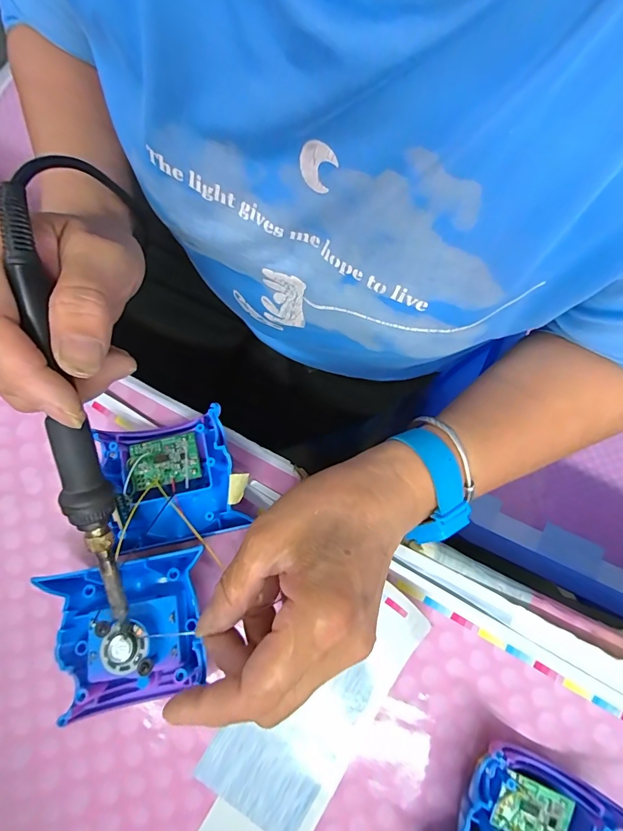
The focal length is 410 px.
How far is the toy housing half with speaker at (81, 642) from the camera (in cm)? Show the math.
Endpoints: (32, 584), (202, 551)
Real size ≈ 10.2 cm
Size in the image = √((202 - 32)² + (584 - 551)²) = 173 px
Depth = focal length · real size / size in the image = 410 · 10.2 / 173 = 24.2 cm
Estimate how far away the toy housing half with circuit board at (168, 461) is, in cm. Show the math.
Endpoints: (107, 479), (229, 453)
Real size ≈ 8.1 cm
Size in the image = √((229 - 107)² + (479 - 453)²) = 125 px
Depth = focal length · real size / size in the image = 410 · 8.1 / 125 = 26.6 cm
